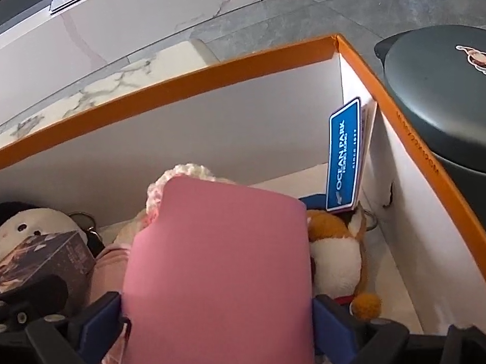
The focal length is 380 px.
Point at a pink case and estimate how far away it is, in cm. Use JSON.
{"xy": [217, 288], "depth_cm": 12.8}
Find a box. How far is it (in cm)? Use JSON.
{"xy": [61, 254], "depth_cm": 18.6}
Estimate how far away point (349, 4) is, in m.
1.275
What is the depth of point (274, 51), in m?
0.214
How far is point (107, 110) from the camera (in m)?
0.229
